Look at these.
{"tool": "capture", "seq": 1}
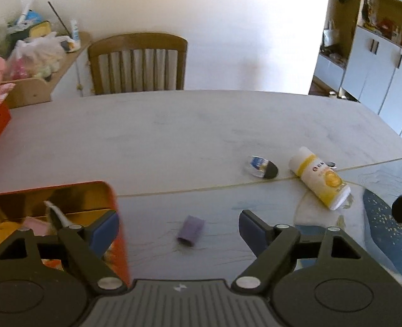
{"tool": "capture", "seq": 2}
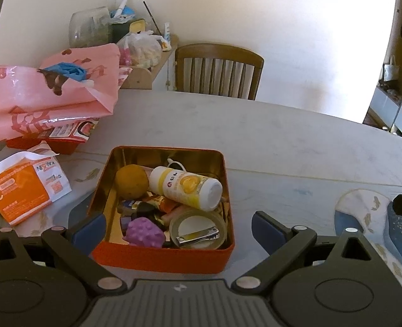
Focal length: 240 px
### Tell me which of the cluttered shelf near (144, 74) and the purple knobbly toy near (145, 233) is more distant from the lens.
The cluttered shelf.

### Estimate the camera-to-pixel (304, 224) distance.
358 mm.

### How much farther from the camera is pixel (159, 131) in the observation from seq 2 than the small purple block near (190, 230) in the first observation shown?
252 mm.

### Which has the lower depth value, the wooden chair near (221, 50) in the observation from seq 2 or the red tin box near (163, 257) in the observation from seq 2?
The red tin box.

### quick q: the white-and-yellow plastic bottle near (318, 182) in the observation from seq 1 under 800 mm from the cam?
Yes.

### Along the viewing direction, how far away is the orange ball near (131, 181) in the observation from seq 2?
329 mm.

